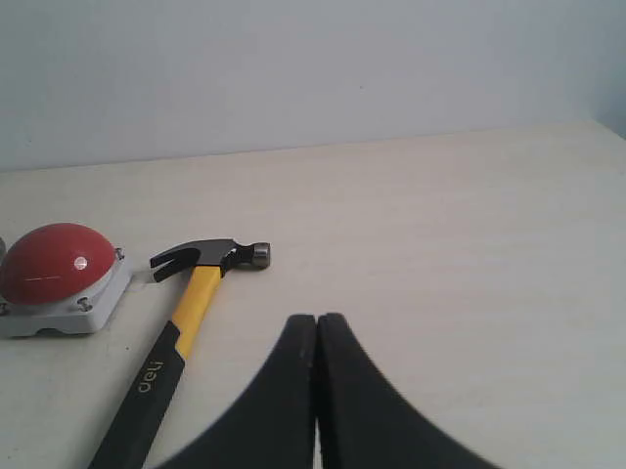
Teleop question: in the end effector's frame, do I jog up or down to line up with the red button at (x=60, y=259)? Down
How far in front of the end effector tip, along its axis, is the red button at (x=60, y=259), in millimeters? Around 262 mm
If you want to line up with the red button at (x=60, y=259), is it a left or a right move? Left
